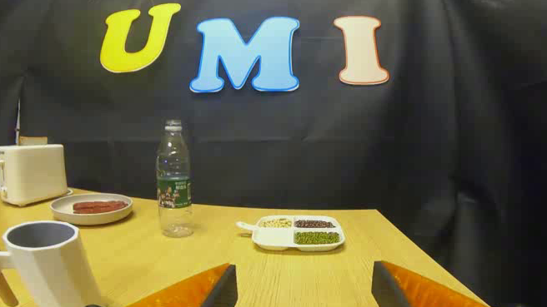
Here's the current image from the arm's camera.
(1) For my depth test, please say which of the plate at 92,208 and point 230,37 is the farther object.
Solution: The farther one is point 230,37.
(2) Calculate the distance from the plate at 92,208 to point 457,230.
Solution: 981 mm or so.
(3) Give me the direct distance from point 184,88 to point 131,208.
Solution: My estimate is 440 mm.
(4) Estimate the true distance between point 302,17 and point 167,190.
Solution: The distance is about 727 mm.
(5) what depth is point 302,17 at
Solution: Its depth is about 791 mm.
